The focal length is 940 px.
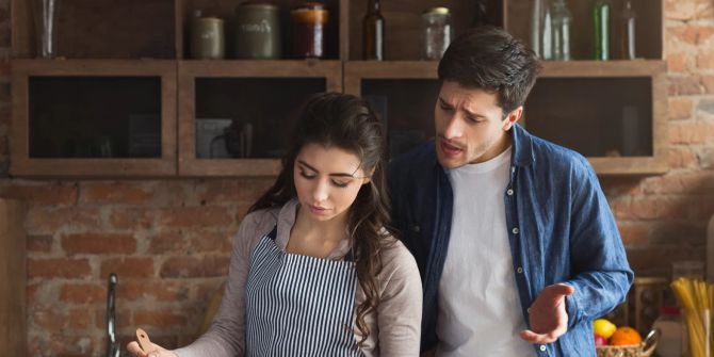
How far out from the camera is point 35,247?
315cm

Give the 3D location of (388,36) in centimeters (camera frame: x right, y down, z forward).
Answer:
(11, -48, 318)

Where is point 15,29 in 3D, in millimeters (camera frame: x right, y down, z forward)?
(-1045, -456, 2891)

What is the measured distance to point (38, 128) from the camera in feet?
9.53

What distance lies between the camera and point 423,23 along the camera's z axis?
301 centimetres

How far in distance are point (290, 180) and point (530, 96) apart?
4.52ft

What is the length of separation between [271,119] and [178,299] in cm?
72

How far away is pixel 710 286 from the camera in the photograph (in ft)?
9.20

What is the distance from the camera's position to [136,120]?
2.92 m

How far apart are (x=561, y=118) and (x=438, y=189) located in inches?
45.9

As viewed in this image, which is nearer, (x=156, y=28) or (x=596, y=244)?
(x=596, y=244)

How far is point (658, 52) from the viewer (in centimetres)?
295

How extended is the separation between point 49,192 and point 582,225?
1.92 m

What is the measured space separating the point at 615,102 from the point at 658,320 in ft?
2.28

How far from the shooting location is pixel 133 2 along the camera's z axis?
10.2ft

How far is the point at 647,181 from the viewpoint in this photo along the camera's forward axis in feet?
10.6

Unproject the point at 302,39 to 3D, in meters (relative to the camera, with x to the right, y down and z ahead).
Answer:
(-0.17, -0.43, 2.92)

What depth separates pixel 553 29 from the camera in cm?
301

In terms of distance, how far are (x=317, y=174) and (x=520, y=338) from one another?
56 centimetres

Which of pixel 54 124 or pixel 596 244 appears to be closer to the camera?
pixel 596 244

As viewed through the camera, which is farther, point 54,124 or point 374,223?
point 54,124
